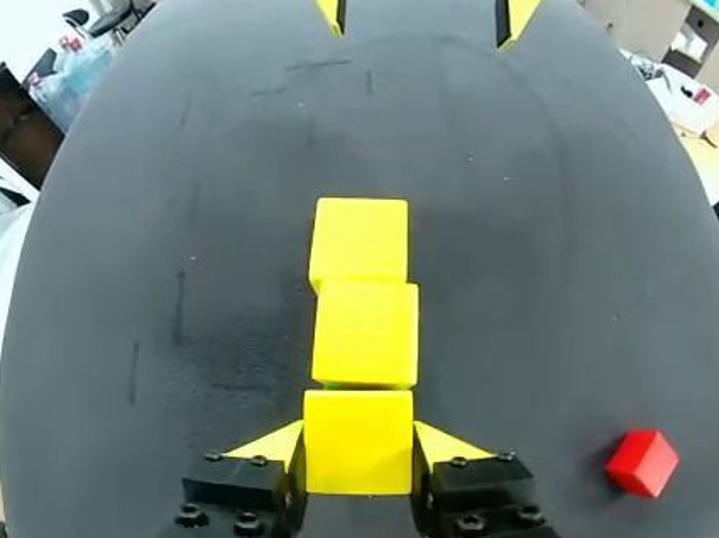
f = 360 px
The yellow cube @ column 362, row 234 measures 30 millimeters across.
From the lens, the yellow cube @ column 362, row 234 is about 114 millimeters away.
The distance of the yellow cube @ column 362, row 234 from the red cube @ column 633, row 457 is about 193 millimeters.
